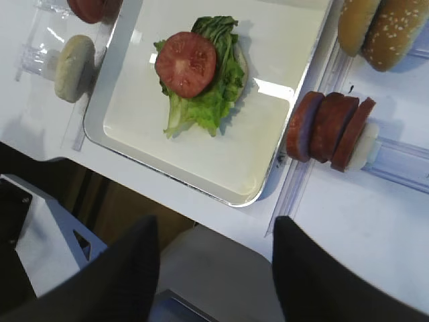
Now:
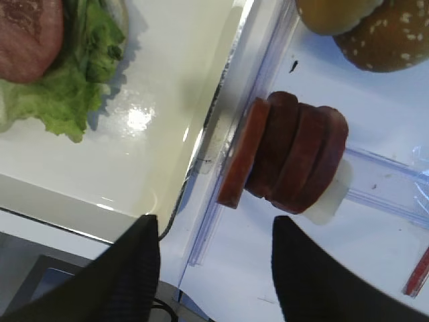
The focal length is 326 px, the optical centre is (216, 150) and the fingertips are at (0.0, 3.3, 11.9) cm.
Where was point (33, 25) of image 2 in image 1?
[202, 68]
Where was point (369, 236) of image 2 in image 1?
out of view
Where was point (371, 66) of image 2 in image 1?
[381, 62]
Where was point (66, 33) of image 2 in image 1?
[215, 72]
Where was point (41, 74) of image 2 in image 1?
[202, 90]
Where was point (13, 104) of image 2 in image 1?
[184, 114]
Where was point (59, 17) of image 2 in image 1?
[214, 64]
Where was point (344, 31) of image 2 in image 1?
[360, 45]
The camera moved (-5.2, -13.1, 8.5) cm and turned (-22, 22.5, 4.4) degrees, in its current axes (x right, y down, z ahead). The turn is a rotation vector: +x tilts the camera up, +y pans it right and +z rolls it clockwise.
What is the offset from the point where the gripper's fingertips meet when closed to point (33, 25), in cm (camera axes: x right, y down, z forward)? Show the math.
Match in image 1: (202, 68)
Lens distortion: small
With the camera's turn undone = (202, 68) rotated by (22, -22.5, -4.4) degrees = (29, -103)
Disparity in y = -103 - 25 = -128 px
Pixels from centre = -103 - 150 = -253 px
Depth = (focal length * move down - pixels from centre * move ahead) / disparity = (326 * (-13.1) - (-253) * 8.5) / (-128) = (-4270.6 - (-2150.5)) / (-128) = -2120.1 / (-128) = 16.6 cm
Right of the camera = (x - centre x) * depth / focal length = (33 - 216) * 16.6 / 326 = -9.3 cm
Down from the camera = (y - centre y) * depth / focal length = (25 - 150) * 16.6 / 326 = -6.4 cm
Offset = (right, down, depth) - fingertips = (-9.3, -6.4, 16.6) - (0.0, 3.3, 11.9) = (-9.3, -9.7, 4.7) cm
Between the fingers? no
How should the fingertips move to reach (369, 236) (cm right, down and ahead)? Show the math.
Match in image 1: out of view, so can't triangulate
Depth ~ 24.2 cm
Right of the camera ~ 11.2 cm
Down from the camera ~ 6.3 cm
Offset = (right, down, depth) - fingertips = (11.2, 6.3, 24.2) - (0.0, 3.3, 11.9) = (11.2, 3.0, 12.3) cm
Between the fingers? no
